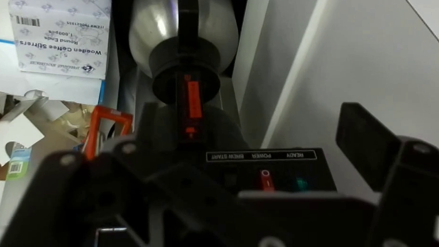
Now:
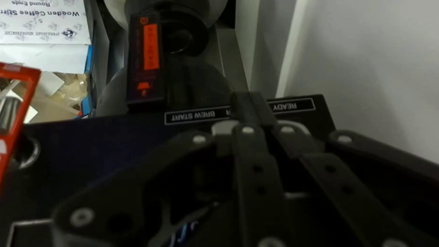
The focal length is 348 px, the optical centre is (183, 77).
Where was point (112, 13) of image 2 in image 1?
[136, 57]
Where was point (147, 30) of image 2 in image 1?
[190, 85]
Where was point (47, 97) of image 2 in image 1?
[49, 122]
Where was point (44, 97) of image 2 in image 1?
[46, 121]
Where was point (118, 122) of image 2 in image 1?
[171, 157]
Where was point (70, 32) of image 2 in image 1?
[89, 67]
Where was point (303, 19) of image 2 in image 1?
[296, 79]
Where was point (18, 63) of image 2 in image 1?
[37, 90]
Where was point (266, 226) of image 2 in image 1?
on the gripper
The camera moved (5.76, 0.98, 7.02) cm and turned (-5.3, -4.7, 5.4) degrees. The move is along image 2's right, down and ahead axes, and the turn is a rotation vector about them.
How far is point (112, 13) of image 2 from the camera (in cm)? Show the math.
In image 1: (136, 57)
Lens distortion: small
With the camera's turn undone = (136, 57) rotated by (5.3, 4.7, -5.4) degrees = (161, 28)
Shift in x = 161 - 112 = 49 px
Pixels from centre = 161 - 183 = -22 px
Depth = (focal length * move right - pixels from centre * move ahead) / shift = (348 * 5.76 - (-22) * 7.02) / 49 = (2004.48 - (-154.44)) / 49 = 2158.92 / 49 = 44.1 cm
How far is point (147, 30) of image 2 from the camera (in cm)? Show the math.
In image 1: (190, 85)
Lens distortion: small
With the camera's turn undone = (190, 85) rotated by (5.3, 4.7, -5.4) degrees = (218, 51)
Shift in x = 218 - 147 = 71 px
Pixels from centre = 218 - 183 = 35 px
Depth = (focal length * move right - pixels from centre * move ahead) / shift = (348 * 5.76 - 35 * 7.02) / 71 = (2004.48 - 245.7) / 71 = 1758.78 / 71 = 24.8 cm
